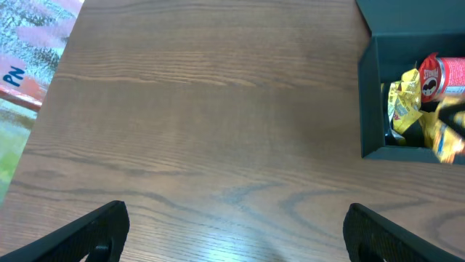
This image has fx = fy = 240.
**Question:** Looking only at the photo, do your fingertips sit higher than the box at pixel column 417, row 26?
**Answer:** no

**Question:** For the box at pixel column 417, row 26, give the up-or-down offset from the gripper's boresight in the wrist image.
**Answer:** 5.8 centimeters up

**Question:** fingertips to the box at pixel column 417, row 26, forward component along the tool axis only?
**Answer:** 32.4 centimeters

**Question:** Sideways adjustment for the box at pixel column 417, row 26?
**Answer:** 28.2 centimeters right

